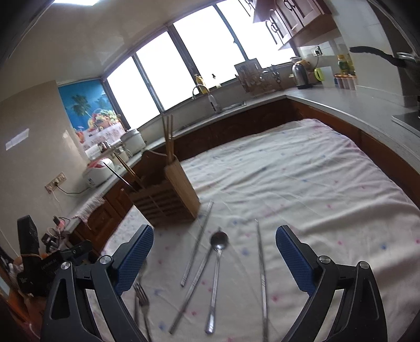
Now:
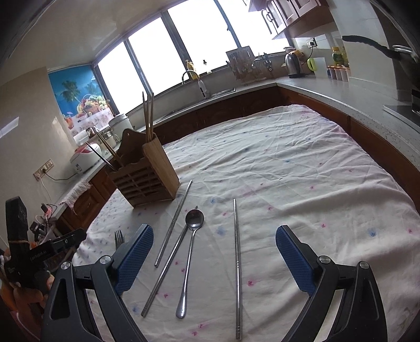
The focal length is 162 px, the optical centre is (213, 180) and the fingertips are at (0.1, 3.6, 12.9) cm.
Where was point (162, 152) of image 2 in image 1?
[183, 175]
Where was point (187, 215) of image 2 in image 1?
[212, 237]
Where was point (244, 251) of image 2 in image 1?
[268, 270]
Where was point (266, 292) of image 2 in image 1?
[289, 306]
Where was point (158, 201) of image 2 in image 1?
[179, 221]
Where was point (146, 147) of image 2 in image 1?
[167, 170]
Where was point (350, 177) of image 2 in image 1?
[363, 194]
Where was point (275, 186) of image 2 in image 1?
[294, 206]
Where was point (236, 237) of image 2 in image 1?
[260, 257]
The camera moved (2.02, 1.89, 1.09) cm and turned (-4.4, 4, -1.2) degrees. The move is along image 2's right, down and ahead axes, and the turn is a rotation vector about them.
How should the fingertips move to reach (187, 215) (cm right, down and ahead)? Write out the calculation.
In image 1: (212, 237)
Lens distortion: small
Without the rotation = (212, 237) rotated by (4.4, -4, 1.2) degrees = (200, 223)
Shift in x = 200 − 187 = 13 px
Pixels from centre = 200 − 213 = -13 px
Depth = (focal length × move right − pixels from centre × move ahead) / shift = (162 × 2.02 − (-13) × 1.09) / 13 = (327.24 − (-14.17)) / 13 = 341.41 / 13 = 26.3 cm
Right of the camera = (x − centre x) × depth / focal length = (187 − 213) × 26.3 / 162 = -4.2 cm
Down from the camera = (y − centre y) × depth / focal length = (215 − 180) × 26.3 / 162 = 5.7 cm
From the fingertips = (right, down, depth) − fingertips = (-4.2, 5.7, 26.3) − (0.1, 3.6, 12.9) = (-4.3, 2.1, 13.4) cm
Between the fingers? no
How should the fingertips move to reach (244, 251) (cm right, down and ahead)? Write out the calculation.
In image 1: (268, 270)
Lens distortion: too large to triangulate
Depth ≈ 19.0 cm
Right of the camera ≈ 4.0 cm
Down from the camera ≈ 9.1 cm
From the fingertips = (right, down, depth) − fingertips = (4.0, 9.1, 19.0) − (0.1, 3.6, 12.9) = (3.9, 5.5, 6.1) cm
Between the fingers? no
